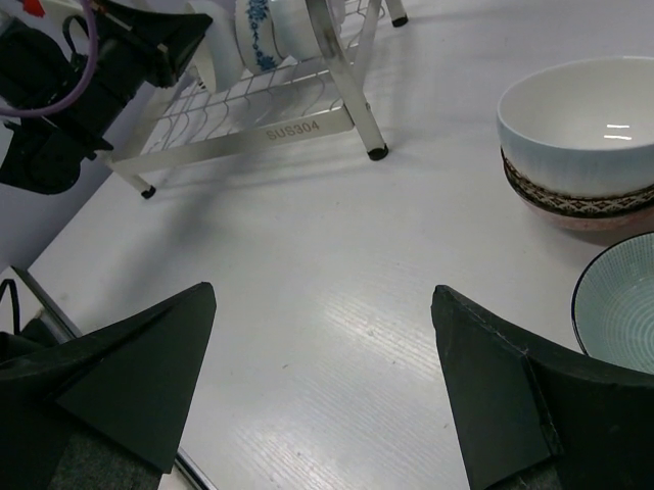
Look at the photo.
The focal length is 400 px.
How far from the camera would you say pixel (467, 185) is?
38 centimeters

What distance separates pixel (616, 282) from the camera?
24 centimeters

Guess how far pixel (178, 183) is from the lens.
60 centimeters

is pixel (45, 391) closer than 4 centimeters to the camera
no

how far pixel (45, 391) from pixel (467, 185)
37 centimeters

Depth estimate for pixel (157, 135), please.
72 centimeters

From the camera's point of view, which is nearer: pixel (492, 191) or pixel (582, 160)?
pixel (582, 160)

